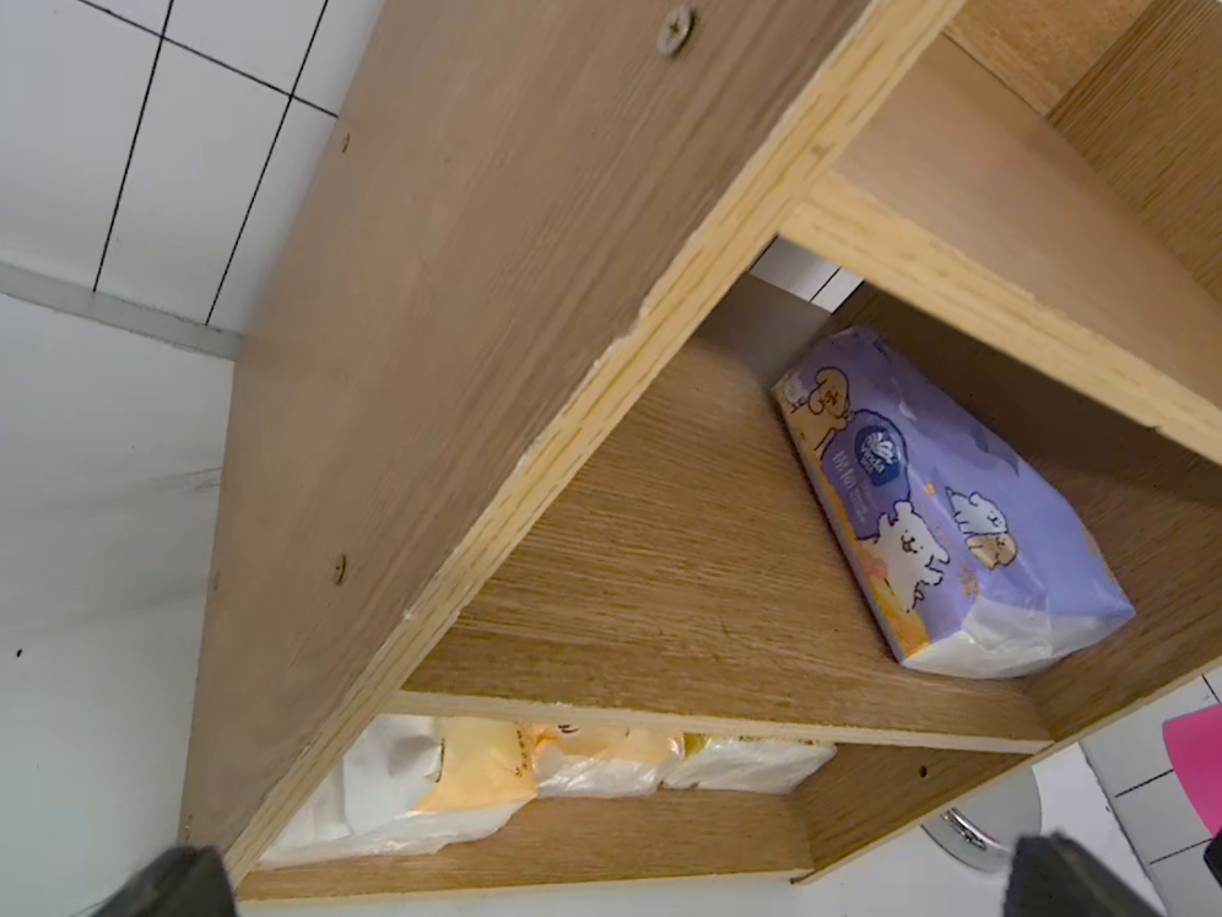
**Jaw opening for the purple pack? Answer in mm. Reply in plain English.**
The purple pack: about 81 mm.

**What is the depth value of the purple pack? Answer in mm. Reply in plain English.**
The depth is 308 mm.

